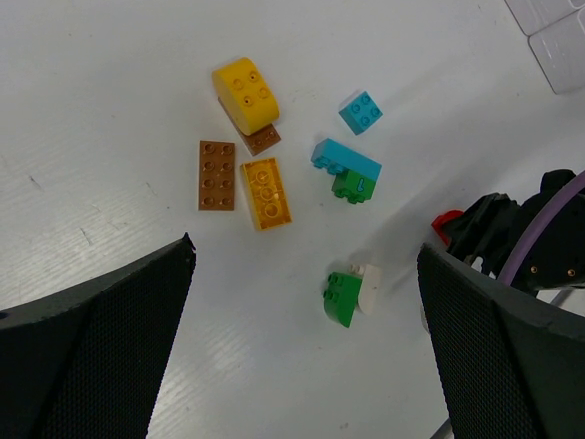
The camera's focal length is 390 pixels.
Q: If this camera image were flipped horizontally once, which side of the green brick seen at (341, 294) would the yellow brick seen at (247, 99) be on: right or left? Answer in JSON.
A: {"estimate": "right"}
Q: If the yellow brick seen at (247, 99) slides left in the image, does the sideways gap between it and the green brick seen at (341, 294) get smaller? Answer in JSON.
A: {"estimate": "no"}
